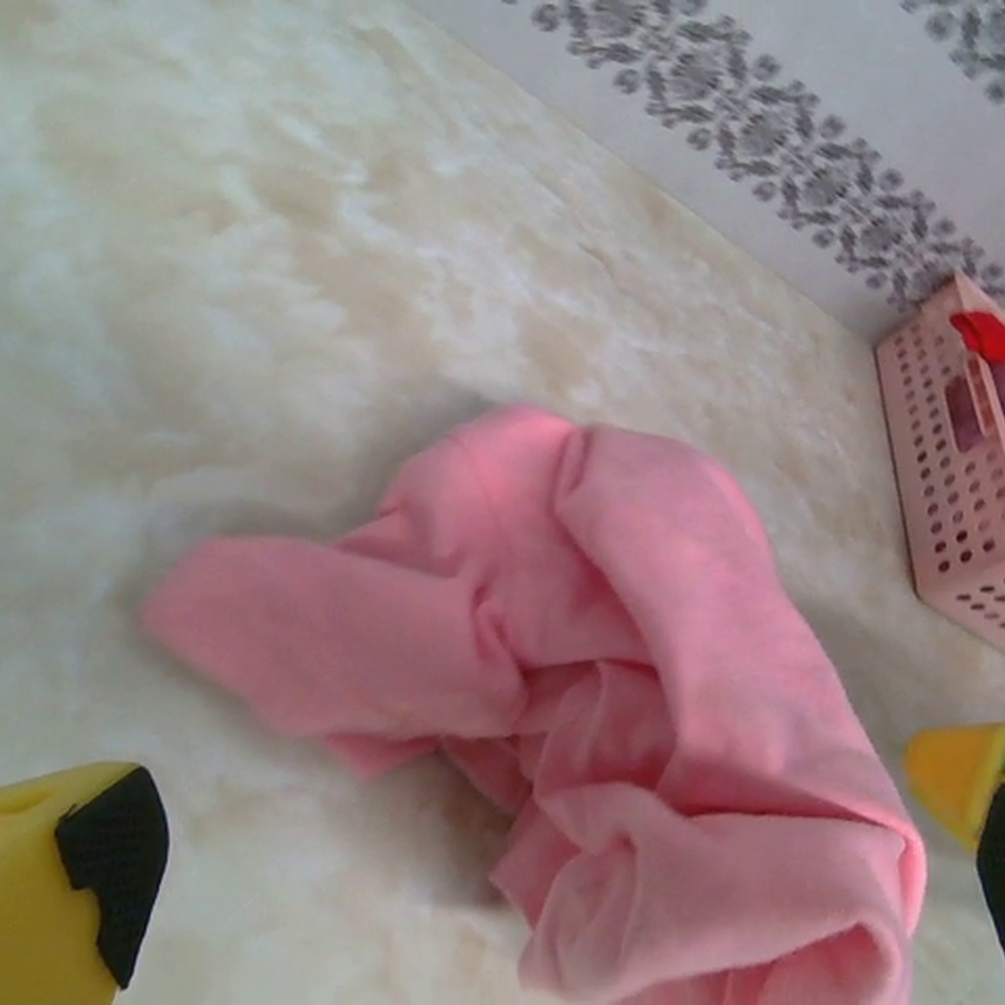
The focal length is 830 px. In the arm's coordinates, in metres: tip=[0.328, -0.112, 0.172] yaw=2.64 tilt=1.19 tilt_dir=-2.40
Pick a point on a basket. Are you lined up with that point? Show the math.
Basket: pixel (985, 566)
Going straight down, the gripper lands at: (153, 947)
Offset right in the picture ≈ 0.379 m
Offset up in the picture ≈ 0.220 m
Picture right, in the arm's axes = (cos(yaw), sin(yaw)) = (cos(2.64), sin(2.64)) = (-0.877, 0.481)
Picture up, in the arm's axes = (-sin(yaw), cos(yaw)) = (-0.481, -0.877)
Move = offset right × picture right + offset up × picture up = 0.379 × (-0.877, 0.481) + 0.220 × (-0.481, -0.877) = (-0.438, -0.011) m
Goal = tip + move = (0.328, -0.112) + (-0.438, -0.011) = (-0.110, -0.123) m
Distance to move = √((-0.438)² + (-0.011)²) = 0.438 m
Lined up (within 0.02 m)? 0.438 ≥ 0.02, so no
